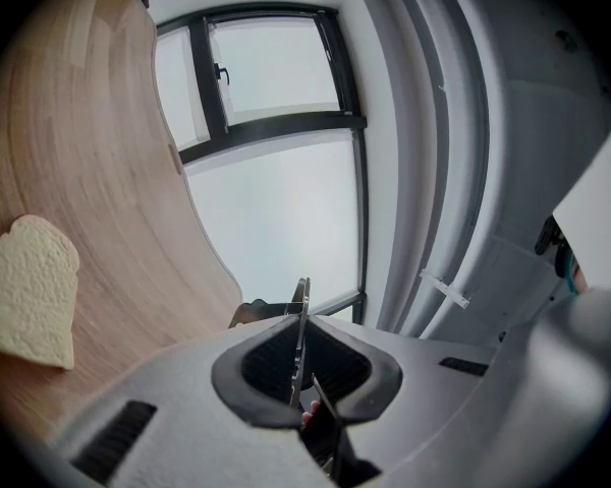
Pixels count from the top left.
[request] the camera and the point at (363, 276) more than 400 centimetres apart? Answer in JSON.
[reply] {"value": false}
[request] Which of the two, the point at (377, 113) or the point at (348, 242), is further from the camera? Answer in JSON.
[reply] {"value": "point at (348, 242)"}
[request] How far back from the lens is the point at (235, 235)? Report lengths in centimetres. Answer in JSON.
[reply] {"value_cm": 97.6}
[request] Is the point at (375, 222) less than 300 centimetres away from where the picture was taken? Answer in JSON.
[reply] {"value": true}
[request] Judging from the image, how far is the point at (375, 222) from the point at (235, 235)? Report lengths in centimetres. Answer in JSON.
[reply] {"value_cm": 104.8}
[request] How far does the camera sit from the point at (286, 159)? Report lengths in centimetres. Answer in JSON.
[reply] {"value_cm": 87.0}
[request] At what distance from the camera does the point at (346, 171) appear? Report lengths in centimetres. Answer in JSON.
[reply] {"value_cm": 103.8}
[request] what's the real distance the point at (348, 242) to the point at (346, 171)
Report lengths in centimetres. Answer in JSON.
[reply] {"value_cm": 61.2}
